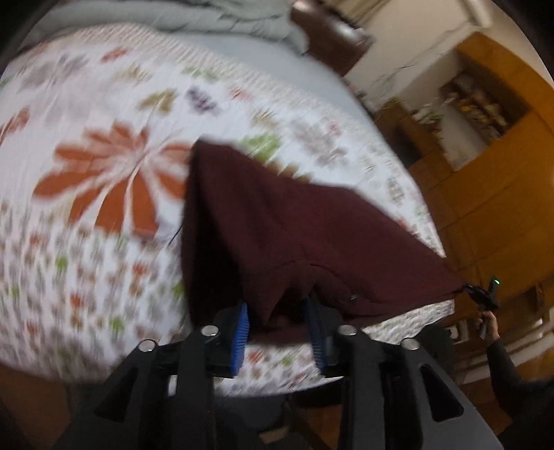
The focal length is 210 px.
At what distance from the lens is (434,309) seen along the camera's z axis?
0.425 m

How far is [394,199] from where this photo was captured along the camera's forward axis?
532mm

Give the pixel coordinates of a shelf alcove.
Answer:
(485, 104)

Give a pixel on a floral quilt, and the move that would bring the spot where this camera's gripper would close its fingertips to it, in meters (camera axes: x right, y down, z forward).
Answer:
[104, 173], offset (-0.160, -0.093, 0.014)

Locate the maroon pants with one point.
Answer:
(277, 235)

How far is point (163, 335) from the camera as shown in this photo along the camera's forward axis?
0.132 m

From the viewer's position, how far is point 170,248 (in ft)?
0.529

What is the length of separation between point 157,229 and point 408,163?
7.080ft

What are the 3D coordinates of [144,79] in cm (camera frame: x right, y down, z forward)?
(-22.6, -26.9, 23.8)

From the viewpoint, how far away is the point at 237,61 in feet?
1.691

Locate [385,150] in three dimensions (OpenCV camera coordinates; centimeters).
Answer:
(47.4, -37.6, 78.7)

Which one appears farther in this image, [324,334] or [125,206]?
[125,206]

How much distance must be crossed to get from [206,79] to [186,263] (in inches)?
16.40

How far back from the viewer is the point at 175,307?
14.6cm

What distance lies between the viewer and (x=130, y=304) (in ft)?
0.406

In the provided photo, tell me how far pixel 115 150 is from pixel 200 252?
14.6cm

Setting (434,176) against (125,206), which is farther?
(434,176)

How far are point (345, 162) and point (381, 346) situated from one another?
46.1cm

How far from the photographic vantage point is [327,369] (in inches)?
2.56

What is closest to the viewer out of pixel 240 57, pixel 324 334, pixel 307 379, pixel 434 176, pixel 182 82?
pixel 324 334
